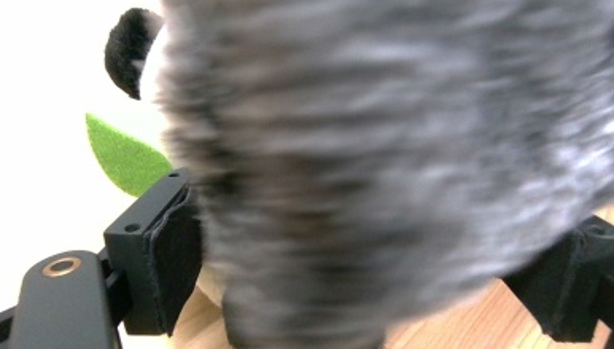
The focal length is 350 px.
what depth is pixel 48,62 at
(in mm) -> Looks like 191 millimeters.
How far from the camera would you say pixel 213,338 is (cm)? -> 12.3 centimeters or so.
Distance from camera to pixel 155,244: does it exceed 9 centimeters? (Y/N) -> N.
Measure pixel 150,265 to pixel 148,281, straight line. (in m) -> Around 0.004 meters.
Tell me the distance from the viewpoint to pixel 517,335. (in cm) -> Pixel 517,335 sits about 14.5 centimeters away.
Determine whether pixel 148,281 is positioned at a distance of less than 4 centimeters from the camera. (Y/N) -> N.
